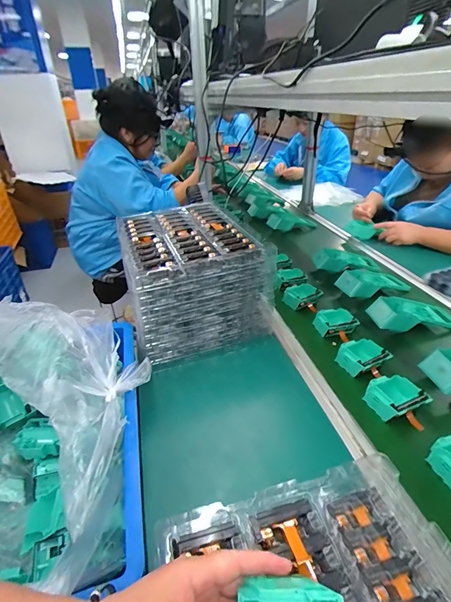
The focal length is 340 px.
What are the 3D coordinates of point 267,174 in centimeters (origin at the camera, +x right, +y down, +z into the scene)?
(26.7, -80.8, 215.0)

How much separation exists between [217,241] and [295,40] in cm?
71.7

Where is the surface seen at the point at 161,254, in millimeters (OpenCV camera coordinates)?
(-124, -90, 655)

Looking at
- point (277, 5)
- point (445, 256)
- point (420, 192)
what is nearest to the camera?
point (445, 256)

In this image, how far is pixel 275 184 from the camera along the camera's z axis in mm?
2071

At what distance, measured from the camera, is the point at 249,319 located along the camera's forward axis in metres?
0.702

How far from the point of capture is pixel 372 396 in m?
0.575

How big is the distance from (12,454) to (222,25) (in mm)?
1438

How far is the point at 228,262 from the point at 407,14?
1.920ft

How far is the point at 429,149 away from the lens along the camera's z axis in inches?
41.88

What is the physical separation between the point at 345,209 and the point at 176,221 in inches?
40.46

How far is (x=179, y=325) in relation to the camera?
65.1 cm

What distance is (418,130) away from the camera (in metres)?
1.040

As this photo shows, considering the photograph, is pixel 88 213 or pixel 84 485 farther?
pixel 88 213

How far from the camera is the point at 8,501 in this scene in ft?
1.648

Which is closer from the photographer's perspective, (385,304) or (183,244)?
(183,244)

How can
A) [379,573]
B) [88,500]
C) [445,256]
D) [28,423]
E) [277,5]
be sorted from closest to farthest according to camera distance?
[379,573], [88,500], [28,423], [445,256], [277,5]

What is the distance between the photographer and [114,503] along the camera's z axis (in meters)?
0.445

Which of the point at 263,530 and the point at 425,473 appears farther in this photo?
the point at 425,473

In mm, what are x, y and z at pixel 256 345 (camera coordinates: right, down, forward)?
(65, 95, 710)

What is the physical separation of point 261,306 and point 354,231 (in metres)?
0.698

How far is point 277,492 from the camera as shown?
393 millimetres
